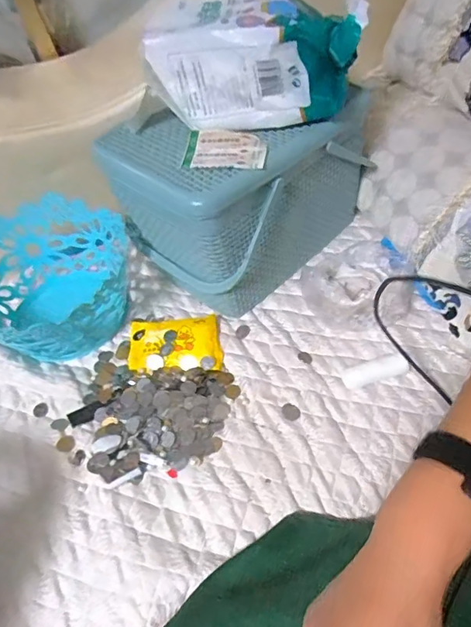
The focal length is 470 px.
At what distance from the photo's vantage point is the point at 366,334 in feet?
1.995

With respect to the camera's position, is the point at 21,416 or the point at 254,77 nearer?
the point at 254,77

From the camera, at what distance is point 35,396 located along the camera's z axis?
62.6 cm

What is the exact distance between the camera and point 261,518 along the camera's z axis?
0.485 m

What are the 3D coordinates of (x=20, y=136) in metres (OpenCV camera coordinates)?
(-0.293, -0.240, 0.739)

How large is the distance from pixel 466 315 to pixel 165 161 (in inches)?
15.73

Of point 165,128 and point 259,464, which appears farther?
point 165,128

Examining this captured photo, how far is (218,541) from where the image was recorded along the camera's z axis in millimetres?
476

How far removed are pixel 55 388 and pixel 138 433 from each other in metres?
0.137

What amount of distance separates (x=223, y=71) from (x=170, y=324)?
301 mm

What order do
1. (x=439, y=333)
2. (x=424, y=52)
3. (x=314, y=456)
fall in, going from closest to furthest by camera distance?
(x=314, y=456), (x=439, y=333), (x=424, y=52)

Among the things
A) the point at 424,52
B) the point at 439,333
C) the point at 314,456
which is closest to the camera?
the point at 314,456

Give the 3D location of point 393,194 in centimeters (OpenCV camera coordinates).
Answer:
(22.6, -16.5, 66.5)

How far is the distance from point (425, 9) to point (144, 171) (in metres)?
0.469

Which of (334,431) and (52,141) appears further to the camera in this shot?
(52,141)

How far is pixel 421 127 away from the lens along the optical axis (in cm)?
68.0

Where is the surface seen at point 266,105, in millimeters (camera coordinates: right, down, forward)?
(38, -226, 552)

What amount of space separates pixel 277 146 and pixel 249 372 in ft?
0.874

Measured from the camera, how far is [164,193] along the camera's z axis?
532 mm

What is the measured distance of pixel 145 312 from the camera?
0.688 metres

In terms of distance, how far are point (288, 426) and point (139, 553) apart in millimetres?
208

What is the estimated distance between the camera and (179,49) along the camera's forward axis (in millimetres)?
523

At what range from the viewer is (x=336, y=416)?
1.767 ft
